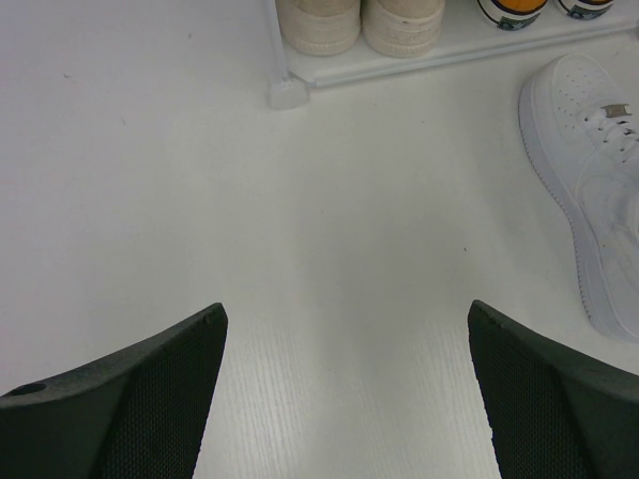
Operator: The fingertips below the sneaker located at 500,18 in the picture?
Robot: yes
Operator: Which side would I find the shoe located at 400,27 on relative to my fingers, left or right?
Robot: right
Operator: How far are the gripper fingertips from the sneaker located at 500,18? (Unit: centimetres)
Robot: roughly 40.8 centimetres
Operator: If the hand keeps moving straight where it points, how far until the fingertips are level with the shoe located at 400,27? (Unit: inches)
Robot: roughly 13.2 inches
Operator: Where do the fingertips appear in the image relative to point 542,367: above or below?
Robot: above
